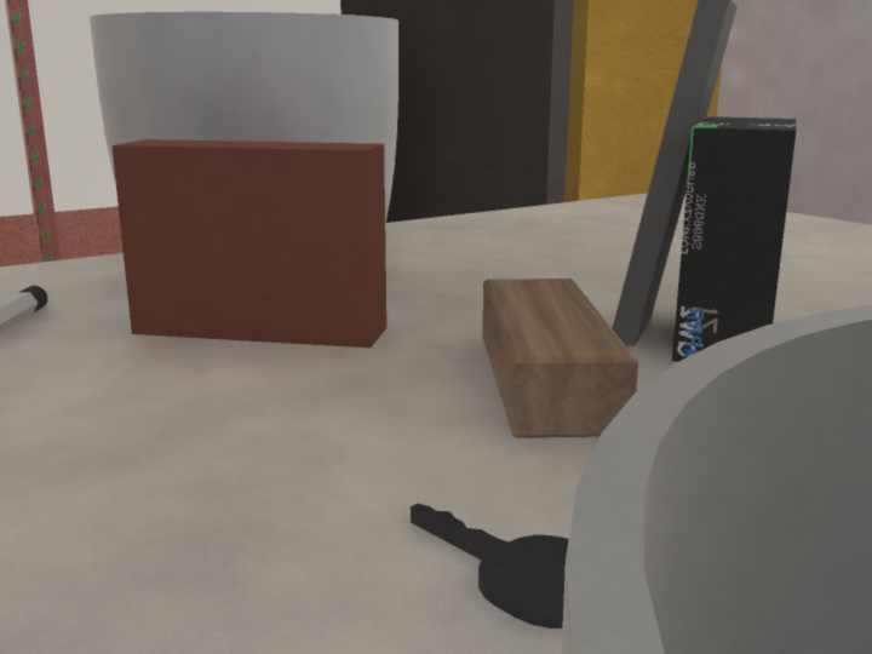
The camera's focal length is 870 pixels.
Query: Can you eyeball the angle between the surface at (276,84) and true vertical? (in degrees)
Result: 1 deg
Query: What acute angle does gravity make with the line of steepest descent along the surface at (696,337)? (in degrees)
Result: 0 deg
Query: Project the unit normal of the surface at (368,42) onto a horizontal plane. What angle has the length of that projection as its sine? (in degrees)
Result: 90 deg
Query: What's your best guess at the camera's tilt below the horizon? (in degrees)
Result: 17 deg
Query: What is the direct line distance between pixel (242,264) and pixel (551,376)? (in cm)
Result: 13.7 cm
